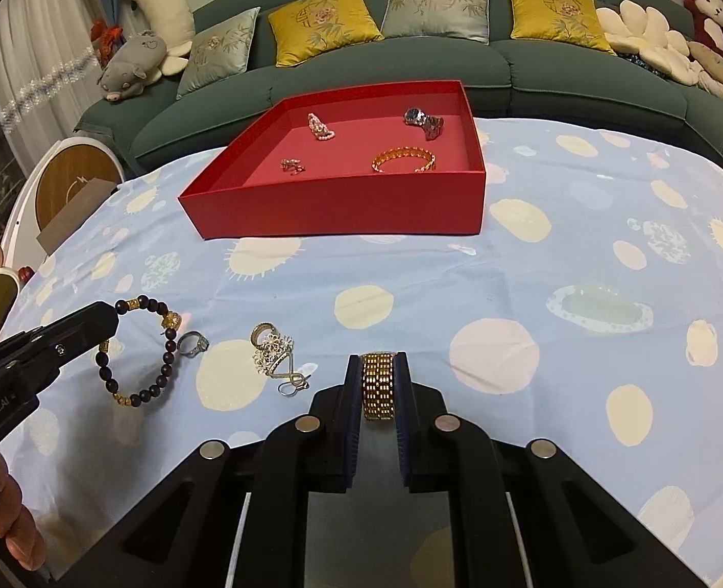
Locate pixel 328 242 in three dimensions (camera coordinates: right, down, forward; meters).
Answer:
(-0.025, -0.037, 0.227)

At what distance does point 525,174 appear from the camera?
0.239m

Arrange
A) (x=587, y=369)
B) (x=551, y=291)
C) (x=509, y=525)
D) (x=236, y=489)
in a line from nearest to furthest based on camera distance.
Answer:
1. (x=509, y=525)
2. (x=236, y=489)
3. (x=587, y=369)
4. (x=551, y=291)

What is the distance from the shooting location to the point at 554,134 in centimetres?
28.2

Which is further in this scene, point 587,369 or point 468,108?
point 468,108

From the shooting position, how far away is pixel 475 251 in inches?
7.65

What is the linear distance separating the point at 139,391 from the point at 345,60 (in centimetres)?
99.4

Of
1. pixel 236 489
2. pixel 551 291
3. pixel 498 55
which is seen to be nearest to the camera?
pixel 236 489

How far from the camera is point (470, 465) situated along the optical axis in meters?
0.063

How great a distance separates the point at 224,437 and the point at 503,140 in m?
0.358

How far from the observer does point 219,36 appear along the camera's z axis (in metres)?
0.946

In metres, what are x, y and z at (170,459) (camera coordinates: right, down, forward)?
(-0.114, 0.098, 0.143)

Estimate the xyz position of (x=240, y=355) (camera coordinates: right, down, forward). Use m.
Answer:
(-0.074, 0.038, 0.181)

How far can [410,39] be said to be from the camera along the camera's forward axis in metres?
0.830

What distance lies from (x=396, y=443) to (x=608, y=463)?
106 mm

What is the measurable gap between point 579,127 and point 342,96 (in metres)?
0.314

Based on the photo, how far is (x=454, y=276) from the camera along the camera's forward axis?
0.186m

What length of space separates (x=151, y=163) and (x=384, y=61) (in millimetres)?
984

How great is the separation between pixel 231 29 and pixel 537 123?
1408mm

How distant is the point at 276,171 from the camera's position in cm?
32.0

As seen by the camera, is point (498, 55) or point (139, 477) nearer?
point (139, 477)

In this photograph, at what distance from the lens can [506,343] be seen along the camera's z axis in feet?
0.499

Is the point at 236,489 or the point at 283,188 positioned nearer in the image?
the point at 236,489
